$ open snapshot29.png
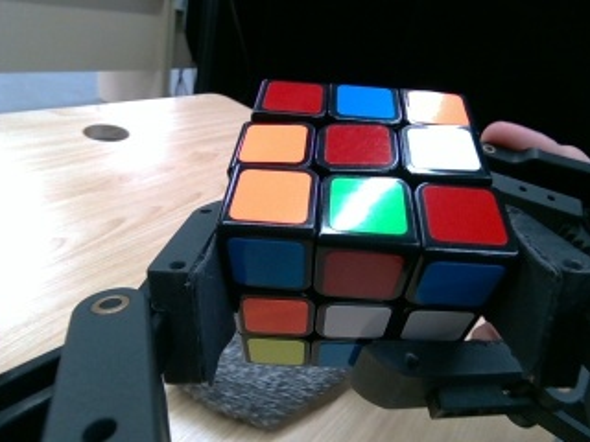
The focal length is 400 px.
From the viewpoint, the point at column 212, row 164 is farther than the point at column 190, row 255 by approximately 39cm.
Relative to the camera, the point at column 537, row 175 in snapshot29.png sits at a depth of 16cm.
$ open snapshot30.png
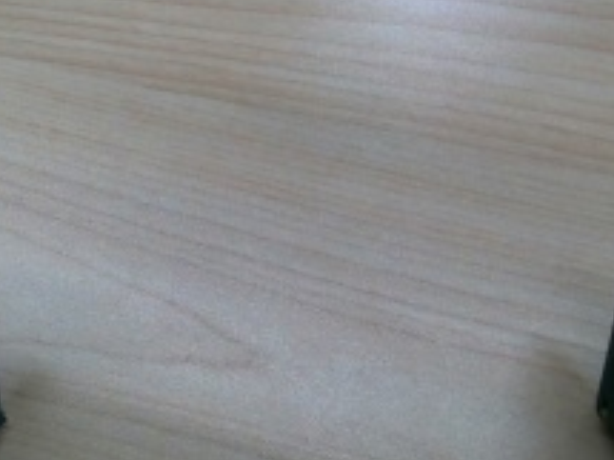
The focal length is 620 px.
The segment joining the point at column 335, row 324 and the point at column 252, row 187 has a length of 3cm.
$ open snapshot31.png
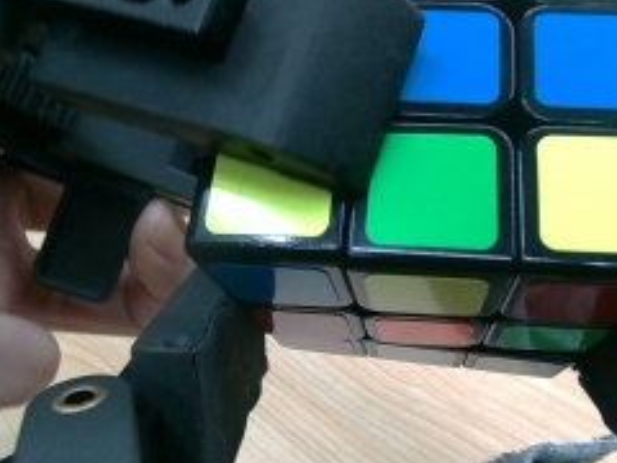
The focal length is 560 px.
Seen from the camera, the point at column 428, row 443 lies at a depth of 26cm.
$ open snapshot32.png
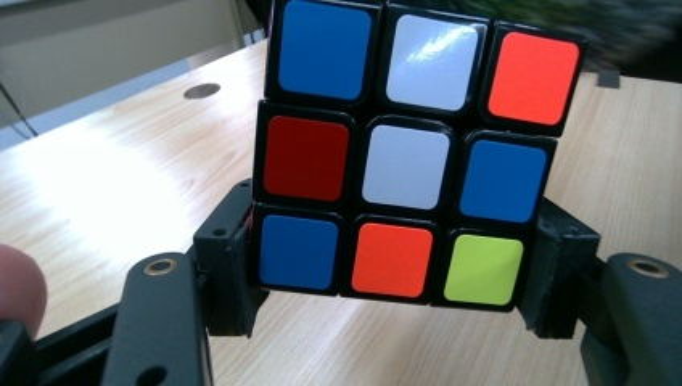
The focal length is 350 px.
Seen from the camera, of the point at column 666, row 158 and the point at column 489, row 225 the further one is the point at column 666, row 158.
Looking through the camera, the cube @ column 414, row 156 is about 8cm away.
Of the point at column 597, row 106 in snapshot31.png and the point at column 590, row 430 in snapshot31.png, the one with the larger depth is the point at column 590, row 430 in snapshot31.png.
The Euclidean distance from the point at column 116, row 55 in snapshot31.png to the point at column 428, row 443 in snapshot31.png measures 24cm.
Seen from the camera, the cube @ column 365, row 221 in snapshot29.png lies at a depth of 8cm.
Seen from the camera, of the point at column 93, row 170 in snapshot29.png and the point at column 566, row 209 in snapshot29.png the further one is the point at column 93, row 170 in snapshot29.png.
